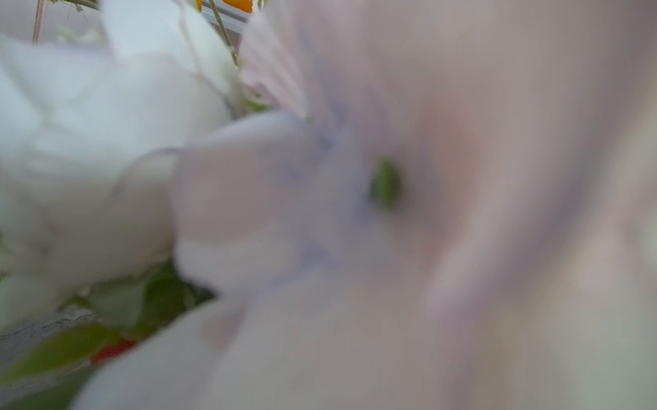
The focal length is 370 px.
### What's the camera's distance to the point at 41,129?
7.4 centimeters from the camera.

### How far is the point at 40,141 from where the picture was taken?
Depth: 7.4 centimeters.

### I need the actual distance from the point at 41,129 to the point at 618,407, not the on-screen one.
Estimated: 11.5 centimeters.

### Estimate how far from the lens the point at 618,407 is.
Roughly 6.3 centimeters from the viewpoint.

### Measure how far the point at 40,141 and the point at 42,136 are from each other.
Looks like 0.1 centimeters.

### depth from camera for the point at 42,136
I'd say 7.4 centimeters.

